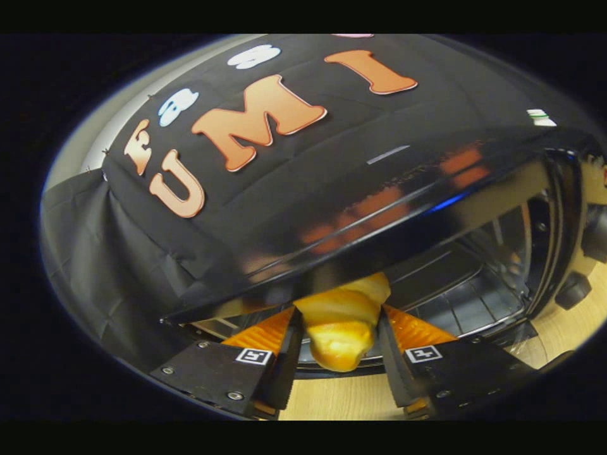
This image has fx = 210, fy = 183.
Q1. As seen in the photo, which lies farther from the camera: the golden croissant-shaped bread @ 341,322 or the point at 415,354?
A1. the golden croissant-shaped bread @ 341,322

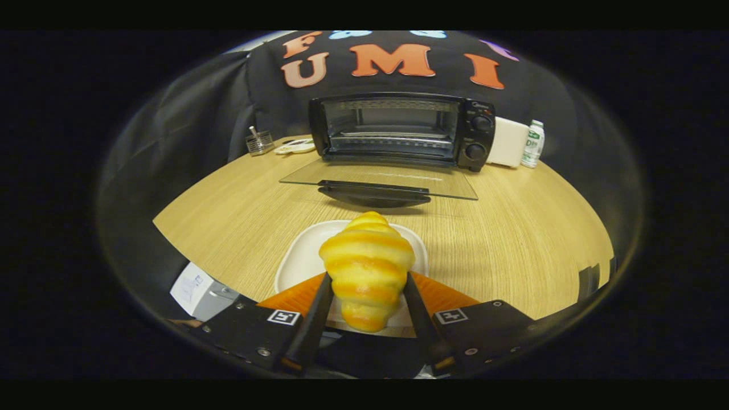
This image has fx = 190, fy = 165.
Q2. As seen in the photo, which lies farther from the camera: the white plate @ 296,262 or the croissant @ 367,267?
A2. the white plate

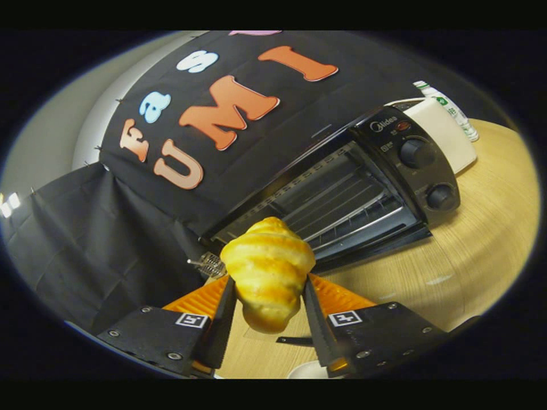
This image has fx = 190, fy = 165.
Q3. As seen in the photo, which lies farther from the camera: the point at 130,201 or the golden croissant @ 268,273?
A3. the point at 130,201

